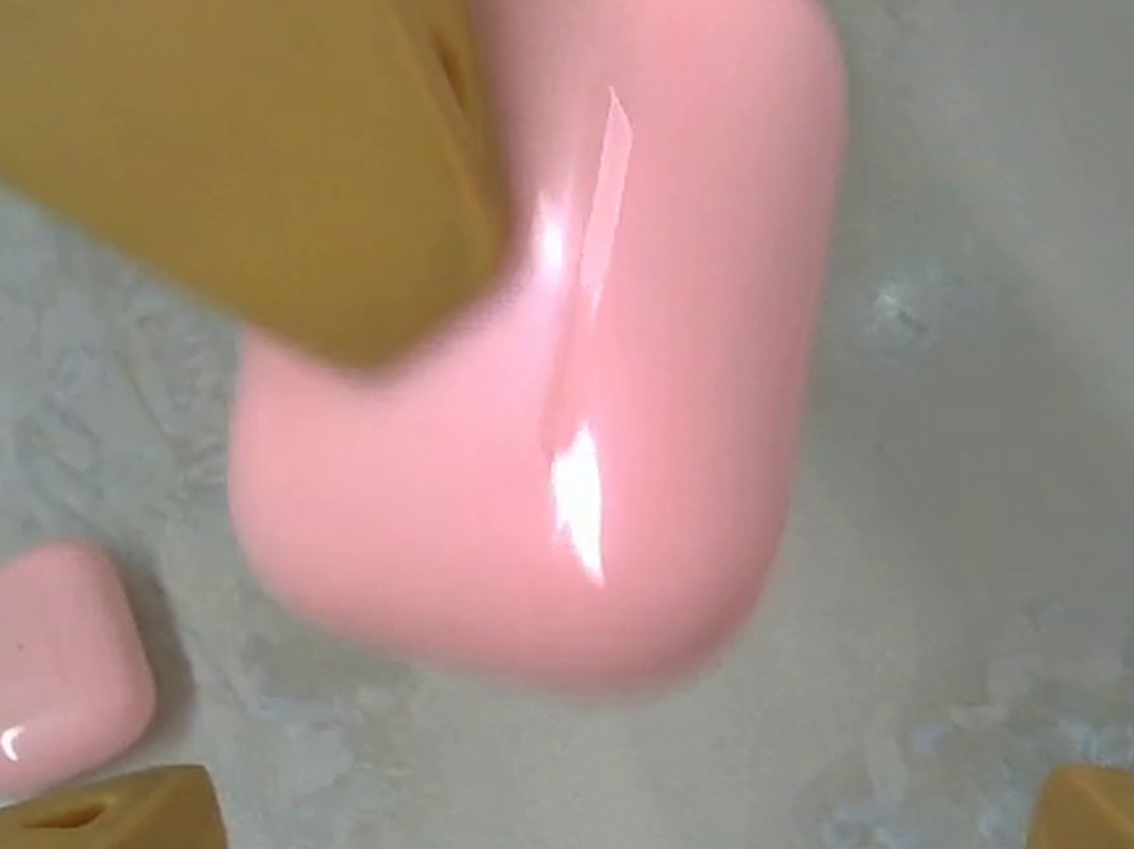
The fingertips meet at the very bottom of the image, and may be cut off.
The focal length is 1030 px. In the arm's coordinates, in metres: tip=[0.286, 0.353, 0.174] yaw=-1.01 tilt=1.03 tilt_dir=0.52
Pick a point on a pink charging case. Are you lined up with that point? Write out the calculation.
Pink charging case: at (547, 502)
Going straight down, the gripper lands at: (625, 816)
Gap right in the image ~ -0.007 m
Gap up in the image ~ 0.013 m
Image right, in the arm's axes = (cos(yaw), sin(yaw)) = (cos(-1.01), sin(-1.01)) = (0.532, -0.847)
Image up, in the arm's axes = (-sin(yaw), cos(yaw)) = (0.847, 0.532)
Move = gap right * image right + gap up * image up = -0.007 * (0.532, -0.847) + 0.013 * (0.847, 0.532) = (0.007, 0.013) m
Target = tip + move = (0.286, 0.353) + (0.007, 0.013) = (0.293, 0.366) m
Distance to move = sqrt(0.007**2 + 0.013**2) = 0.015 m
Lined up (within 0.02 m)? 0.015 < 0.02, so yes
